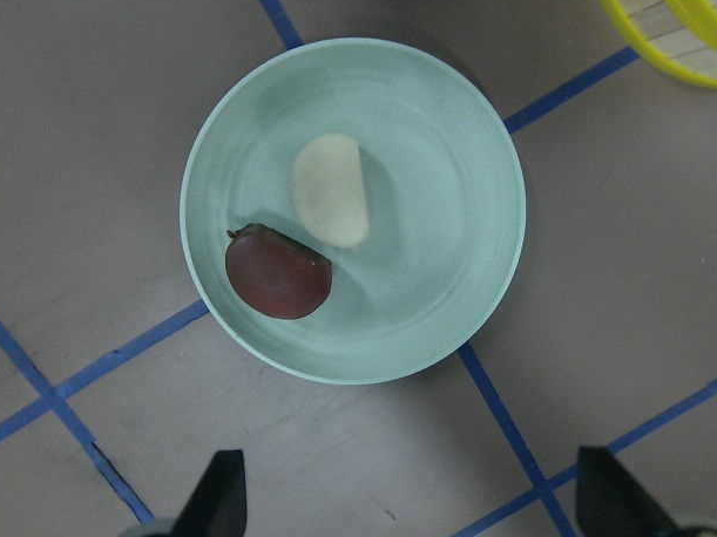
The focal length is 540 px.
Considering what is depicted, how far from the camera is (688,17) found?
0.269 meters

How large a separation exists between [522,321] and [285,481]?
192 millimetres

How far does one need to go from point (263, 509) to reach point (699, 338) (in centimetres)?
32.4

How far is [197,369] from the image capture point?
348 mm

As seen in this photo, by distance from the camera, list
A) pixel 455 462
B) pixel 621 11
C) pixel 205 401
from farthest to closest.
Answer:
pixel 455 462 → pixel 205 401 → pixel 621 11

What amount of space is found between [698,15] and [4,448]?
1.532ft

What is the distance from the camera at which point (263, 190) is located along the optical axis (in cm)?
32.4

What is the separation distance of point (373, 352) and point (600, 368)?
6.31 inches

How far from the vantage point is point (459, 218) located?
338 mm

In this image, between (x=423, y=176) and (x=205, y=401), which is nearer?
(x=423, y=176)

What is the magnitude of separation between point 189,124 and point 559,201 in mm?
231

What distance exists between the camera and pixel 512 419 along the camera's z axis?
37.4 cm

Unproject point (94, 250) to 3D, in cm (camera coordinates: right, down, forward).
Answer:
(-15.8, -1.1, 32.6)

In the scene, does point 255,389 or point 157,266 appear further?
point 255,389

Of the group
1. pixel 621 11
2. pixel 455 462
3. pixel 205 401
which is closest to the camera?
pixel 621 11

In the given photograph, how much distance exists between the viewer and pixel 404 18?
0.314 meters

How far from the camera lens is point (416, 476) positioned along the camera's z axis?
1.238 ft

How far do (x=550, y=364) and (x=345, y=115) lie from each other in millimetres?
214

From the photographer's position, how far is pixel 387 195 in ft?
1.087

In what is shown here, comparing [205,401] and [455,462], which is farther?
[455,462]

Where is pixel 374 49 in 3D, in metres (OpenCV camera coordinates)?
(0.009, -0.119, 0.294)

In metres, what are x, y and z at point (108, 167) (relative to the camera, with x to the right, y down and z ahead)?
(-0.145, -0.059, 0.317)

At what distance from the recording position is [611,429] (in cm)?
38.3
